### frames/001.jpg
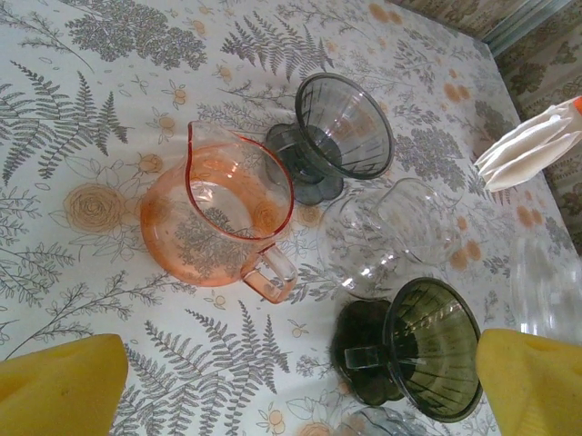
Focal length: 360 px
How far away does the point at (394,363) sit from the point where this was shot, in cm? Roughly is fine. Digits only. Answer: 24
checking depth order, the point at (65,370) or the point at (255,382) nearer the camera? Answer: point at (65,370)
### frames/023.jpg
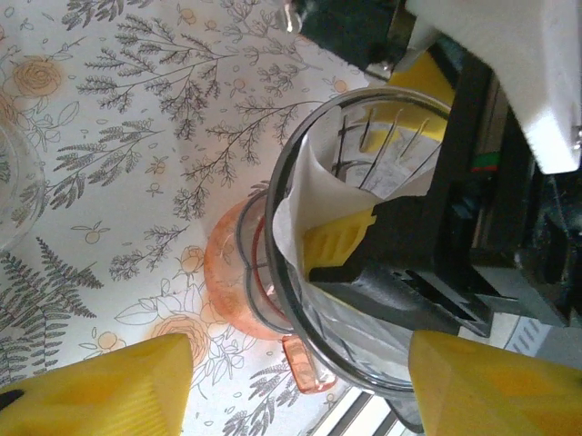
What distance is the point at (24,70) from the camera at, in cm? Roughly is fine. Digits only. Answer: 23
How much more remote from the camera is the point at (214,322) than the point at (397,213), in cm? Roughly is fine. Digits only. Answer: 15
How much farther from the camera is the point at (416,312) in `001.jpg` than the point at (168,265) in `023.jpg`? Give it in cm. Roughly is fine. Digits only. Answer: 7
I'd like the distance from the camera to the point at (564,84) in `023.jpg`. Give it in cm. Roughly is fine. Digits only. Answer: 7
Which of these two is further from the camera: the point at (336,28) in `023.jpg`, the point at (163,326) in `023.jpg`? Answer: point at (163,326) in `023.jpg`
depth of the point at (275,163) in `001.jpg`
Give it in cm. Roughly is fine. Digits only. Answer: 25
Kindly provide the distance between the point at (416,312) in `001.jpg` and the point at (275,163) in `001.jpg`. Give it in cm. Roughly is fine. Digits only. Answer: 18
